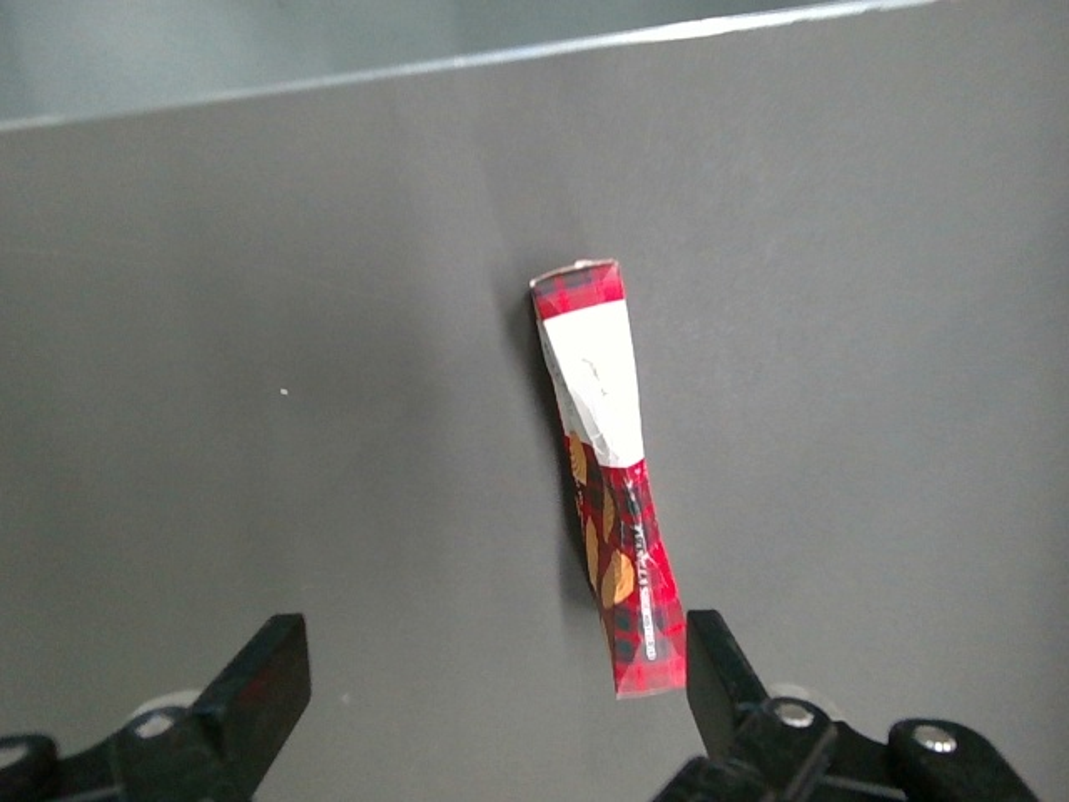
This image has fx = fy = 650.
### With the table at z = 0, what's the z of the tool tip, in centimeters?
roughly 25.3 cm

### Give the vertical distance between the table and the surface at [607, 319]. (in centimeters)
roughly 10.2 cm

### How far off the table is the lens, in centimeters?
roughly 40.8 cm

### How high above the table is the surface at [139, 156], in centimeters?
roughly 0.0 cm

